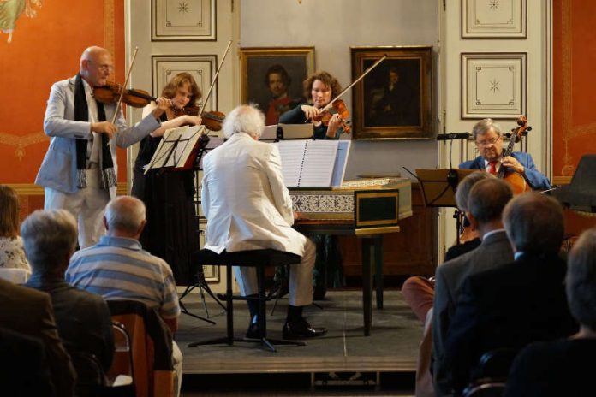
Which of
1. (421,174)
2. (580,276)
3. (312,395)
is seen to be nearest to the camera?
(580,276)

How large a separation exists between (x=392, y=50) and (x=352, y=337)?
590 centimetres

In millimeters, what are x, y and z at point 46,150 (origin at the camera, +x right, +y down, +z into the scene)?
(-1947, -375, 11697)

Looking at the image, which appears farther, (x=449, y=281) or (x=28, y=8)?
(x=28, y=8)

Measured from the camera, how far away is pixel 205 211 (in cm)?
828

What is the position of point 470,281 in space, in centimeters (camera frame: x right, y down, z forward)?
(47, 23, 413)

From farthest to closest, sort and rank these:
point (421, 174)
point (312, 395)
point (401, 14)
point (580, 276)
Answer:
point (401, 14) > point (421, 174) > point (312, 395) > point (580, 276)

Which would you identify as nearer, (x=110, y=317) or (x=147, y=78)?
(x=110, y=317)

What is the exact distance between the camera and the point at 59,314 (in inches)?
168

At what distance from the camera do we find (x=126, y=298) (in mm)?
5332

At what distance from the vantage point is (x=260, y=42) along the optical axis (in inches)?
557

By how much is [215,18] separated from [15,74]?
5.38 feet

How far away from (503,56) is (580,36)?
778 millimetres

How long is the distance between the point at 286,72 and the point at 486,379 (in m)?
10.1

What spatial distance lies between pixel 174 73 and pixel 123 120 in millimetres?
2539

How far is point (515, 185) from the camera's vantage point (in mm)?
9078

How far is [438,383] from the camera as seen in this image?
484cm

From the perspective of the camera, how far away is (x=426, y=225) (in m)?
12.7

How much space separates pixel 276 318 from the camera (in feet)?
31.2

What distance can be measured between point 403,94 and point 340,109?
3.99 m

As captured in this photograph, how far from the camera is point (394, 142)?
1414 centimetres

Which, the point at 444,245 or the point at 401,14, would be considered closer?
the point at 444,245

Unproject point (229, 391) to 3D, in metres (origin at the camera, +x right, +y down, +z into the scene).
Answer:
(-0.35, 0.97, 7.56)
